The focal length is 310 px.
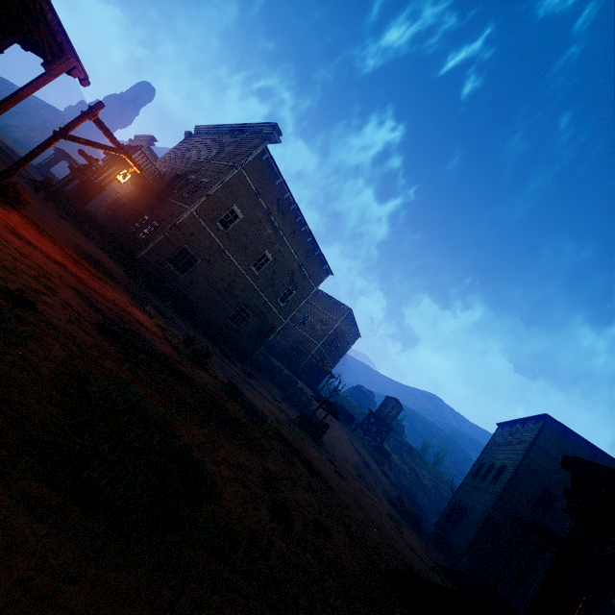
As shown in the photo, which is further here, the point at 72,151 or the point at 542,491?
the point at 72,151

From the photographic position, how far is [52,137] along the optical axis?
707 cm

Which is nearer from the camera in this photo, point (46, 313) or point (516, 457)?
point (46, 313)

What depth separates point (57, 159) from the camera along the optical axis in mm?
36125

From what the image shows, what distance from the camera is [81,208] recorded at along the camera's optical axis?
17.8 meters

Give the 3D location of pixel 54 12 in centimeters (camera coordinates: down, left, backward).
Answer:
(-660, 565, -686)

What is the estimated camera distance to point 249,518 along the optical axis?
350 centimetres

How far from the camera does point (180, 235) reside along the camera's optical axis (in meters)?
18.0

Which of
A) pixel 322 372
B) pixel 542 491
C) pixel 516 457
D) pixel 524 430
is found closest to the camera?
pixel 542 491

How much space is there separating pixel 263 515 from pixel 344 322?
3638 centimetres

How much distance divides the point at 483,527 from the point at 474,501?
11.3ft

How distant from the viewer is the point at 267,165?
65.0ft

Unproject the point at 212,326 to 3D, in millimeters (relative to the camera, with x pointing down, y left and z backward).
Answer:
(1334, 6738, -21891)

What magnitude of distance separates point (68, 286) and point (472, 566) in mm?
22063

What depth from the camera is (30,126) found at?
226 feet

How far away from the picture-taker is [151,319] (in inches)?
396

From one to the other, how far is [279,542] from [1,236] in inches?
264

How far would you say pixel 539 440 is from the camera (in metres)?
19.7

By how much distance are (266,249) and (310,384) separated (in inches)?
867

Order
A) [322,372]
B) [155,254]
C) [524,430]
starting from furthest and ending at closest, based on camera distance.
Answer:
[322,372], [524,430], [155,254]

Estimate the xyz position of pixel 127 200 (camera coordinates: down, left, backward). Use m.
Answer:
(-8.44, 14.19, -24.22)

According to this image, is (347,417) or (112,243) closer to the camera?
(112,243)

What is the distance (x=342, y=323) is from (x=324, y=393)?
25047mm
